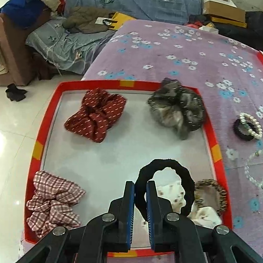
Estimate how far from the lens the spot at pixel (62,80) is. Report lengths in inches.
Looks like 59.4 inches.
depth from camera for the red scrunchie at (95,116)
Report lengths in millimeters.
It's roughly 210 millimeters from the lens.
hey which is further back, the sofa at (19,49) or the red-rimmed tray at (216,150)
Farther: the sofa
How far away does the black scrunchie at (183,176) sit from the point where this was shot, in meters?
Somewhere near 0.125 meters.
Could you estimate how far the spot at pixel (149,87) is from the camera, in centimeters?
The camera is 28.7 centimeters from the spot at pixel (149,87).
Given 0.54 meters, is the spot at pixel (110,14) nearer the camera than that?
no
